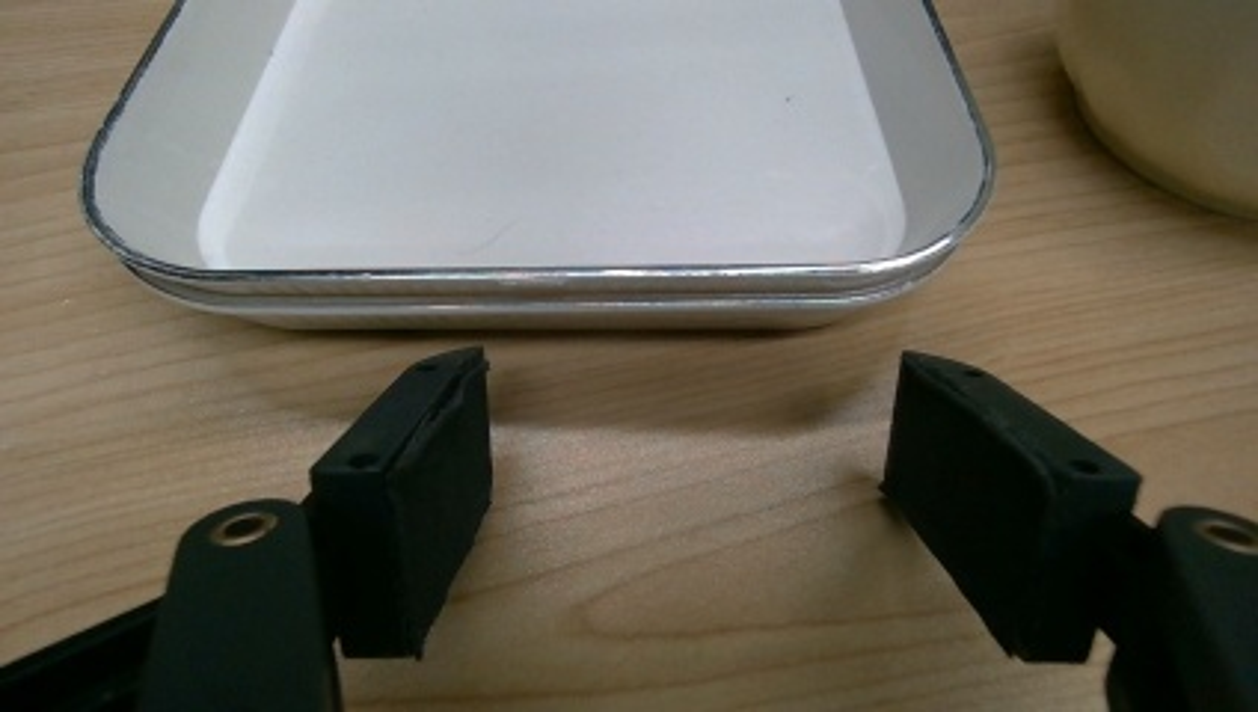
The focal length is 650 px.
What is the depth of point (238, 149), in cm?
13.7
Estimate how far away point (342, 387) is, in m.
0.11
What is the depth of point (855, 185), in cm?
13.3
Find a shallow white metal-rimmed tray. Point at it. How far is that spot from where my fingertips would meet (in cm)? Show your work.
Where the fingertips would meet: pixel (684, 399), depth ≈ 11.4 cm
Shallow white metal-rimmed tray: pixel (443, 164), depth ≈ 13.6 cm
Ahead = object depth - fingertip depth = 13.6 - 11.4 = 2.2 cm
Right of the fingertips ≈ -4.9 cm
Down from the fingertips ≈ -4.8 cm
Total distance = √(ahead² + right² + down²) = √(2.2² + (-4.9)² + (-4.8)²) = 7.2 cm
